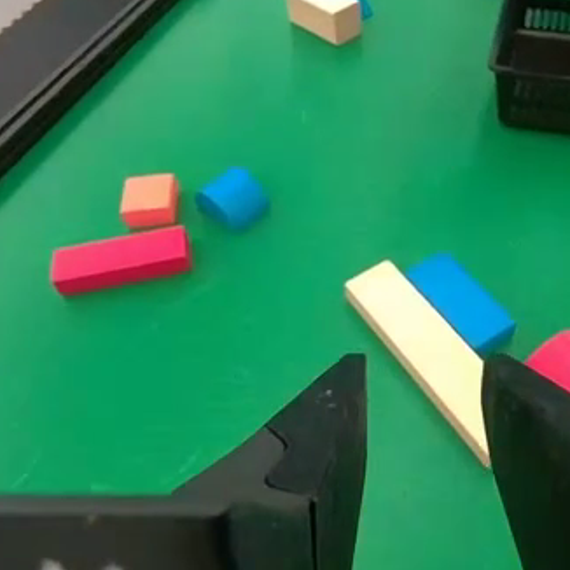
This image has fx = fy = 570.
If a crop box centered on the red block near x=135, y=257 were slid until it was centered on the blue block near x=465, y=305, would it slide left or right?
right
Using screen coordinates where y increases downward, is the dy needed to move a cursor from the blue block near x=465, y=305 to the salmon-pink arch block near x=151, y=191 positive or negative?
negative
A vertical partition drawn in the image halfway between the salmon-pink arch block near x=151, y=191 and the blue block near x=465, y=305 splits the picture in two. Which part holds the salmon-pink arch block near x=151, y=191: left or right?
left
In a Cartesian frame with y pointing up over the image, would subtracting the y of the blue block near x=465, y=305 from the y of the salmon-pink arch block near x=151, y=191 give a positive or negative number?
positive
